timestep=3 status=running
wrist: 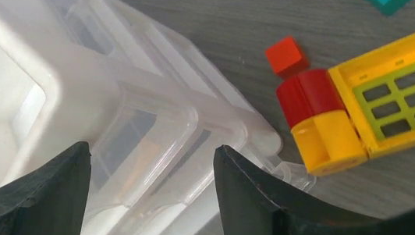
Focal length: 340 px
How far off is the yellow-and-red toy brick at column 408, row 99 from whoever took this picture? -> It's about 26.2 cm away.
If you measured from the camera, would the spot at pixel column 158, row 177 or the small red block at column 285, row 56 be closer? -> The spot at pixel column 158, row 177 sits closer.
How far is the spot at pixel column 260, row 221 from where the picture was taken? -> Estimated at 8.7 cm.
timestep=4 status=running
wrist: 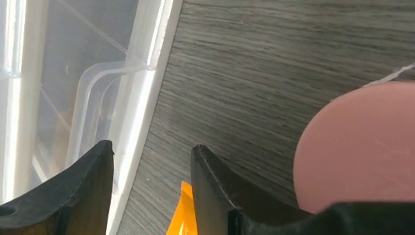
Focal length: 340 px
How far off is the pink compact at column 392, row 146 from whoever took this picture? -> 9.0 cm, roughly.
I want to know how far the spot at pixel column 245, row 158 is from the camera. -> 14.2 cm.
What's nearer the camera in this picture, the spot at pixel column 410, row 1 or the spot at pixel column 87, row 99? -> Looks like the spot at pixel column 410, row 1.
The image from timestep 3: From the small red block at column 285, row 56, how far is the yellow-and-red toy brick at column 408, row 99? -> I'd say 9.1 cm.
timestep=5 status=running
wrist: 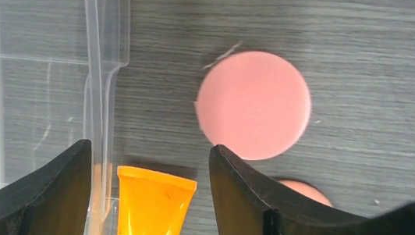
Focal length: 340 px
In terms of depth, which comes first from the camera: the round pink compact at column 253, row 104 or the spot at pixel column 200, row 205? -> The round pink compact at column 253, row 104.
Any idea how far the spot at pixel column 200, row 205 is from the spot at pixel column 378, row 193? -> About 9.6 cm apart.
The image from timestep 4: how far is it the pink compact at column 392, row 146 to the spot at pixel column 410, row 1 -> Just about 4.0 cm.
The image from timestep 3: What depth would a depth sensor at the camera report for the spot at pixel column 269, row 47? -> I'd say 32.8 cm.
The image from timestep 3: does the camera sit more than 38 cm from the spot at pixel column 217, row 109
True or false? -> false
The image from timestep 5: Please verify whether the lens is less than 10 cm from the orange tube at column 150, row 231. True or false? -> false
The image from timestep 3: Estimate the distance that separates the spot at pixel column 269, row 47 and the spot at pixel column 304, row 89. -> ~9.8 cm
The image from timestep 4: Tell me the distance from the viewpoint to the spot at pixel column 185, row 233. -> It's about 15.8 cm away.
